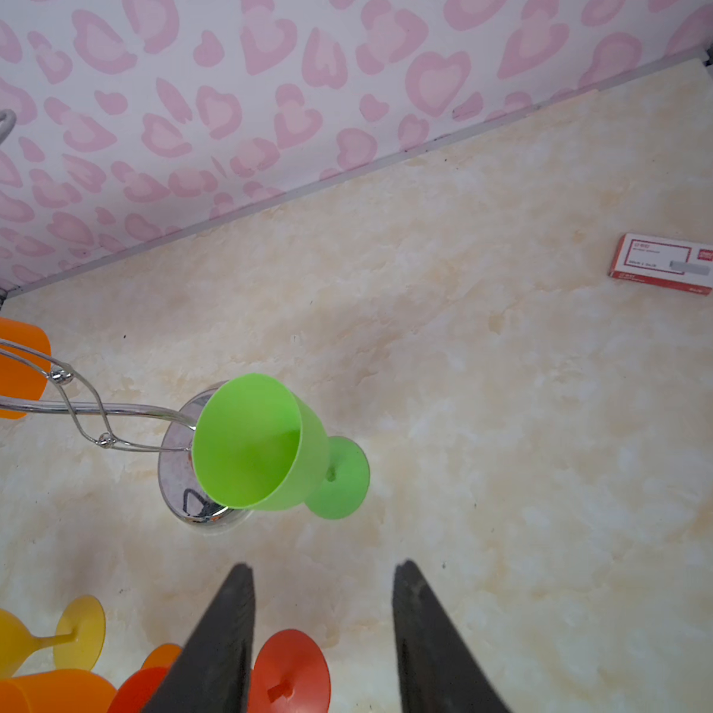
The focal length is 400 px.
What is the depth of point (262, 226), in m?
0.576
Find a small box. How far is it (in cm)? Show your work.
Position in the image: (656, 261)
Endpoints: (661, 286), (670, 238)
Span in pixels = sqrt((670 - 661)^2 + (286 - 238)^2) = 49 px
Real span: about 4.3 cm
Distance from the camera = focal length * real span / span in pixels = 400 * 4.3 / 49 = 35.1 cm
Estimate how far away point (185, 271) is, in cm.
60.7
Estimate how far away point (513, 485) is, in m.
0.336
